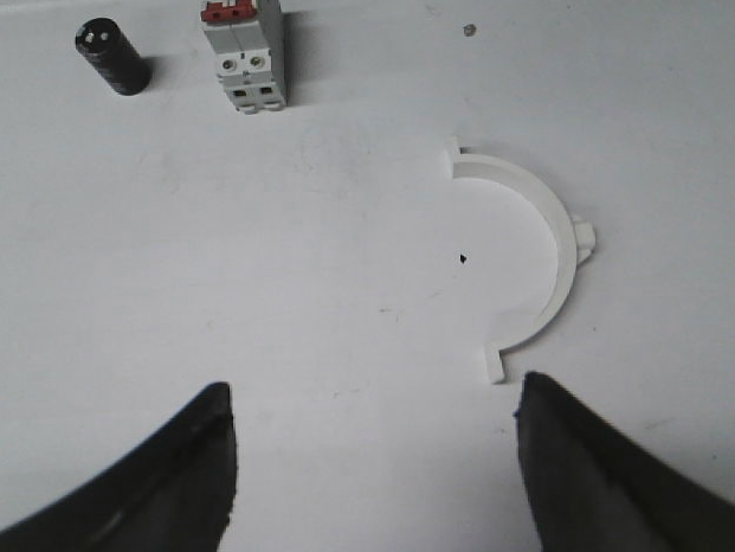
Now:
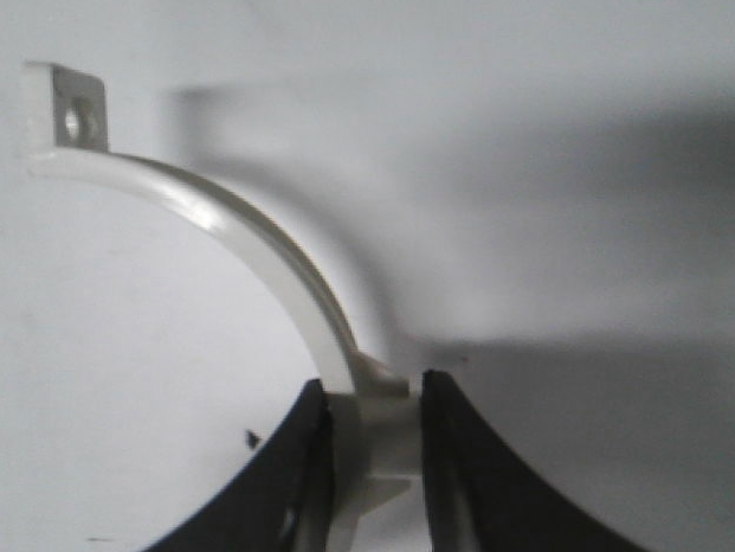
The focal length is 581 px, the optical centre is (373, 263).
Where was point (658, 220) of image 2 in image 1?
[615, 166]
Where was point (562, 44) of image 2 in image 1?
[572, 109]
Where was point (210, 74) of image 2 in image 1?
[438, 119]
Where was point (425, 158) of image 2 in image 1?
[525, 146]
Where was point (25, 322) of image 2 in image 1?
[352, 214]
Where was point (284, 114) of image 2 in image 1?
[469, 132]
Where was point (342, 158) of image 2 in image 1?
[493, 146]
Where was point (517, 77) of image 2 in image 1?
[557, 120]
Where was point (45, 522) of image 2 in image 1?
[353, 302]
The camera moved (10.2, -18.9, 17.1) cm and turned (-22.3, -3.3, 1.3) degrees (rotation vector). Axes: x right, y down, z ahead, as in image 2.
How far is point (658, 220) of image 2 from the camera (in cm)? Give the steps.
In image 1: (615, 166)
Lens distortion: small
Corrected for the turn = (615, 166) rotated by (22.3, 3.3, -1.3) degrees = (694, -112)
Shift in y = -112 - 220 = -332 px
Pixels from centre = -112 - 263 = -375 px
Depth = (focal length * move down - pixels from centre * move ahead) / shift = (581 * (-18.9) - (-375) * 17.1) / (-332) = (-10980.9 - (-6412.5)) / (-332) = -4568.4 / (-332) = 13.8 cm
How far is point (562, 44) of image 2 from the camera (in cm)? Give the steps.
In image 1: (572, 109)
Lens distortion: small
Corrected for the turn = (572, 109) rotated by (22.3, 3.3, -1.3) degrees = (652, -192)
Shift in y = -192 - 44 = -236 px
Pixels from centre = -192 - 263 = -455 px
Depth = (focal length * move down - pixels from centre * move ahead) / shift = (581 * (-18.9) - (-455) * 17.1) / (-236) = (-10980.9 - (-7780.5)) / (-236) = -3200.4 / (-236) = 13.6 cm
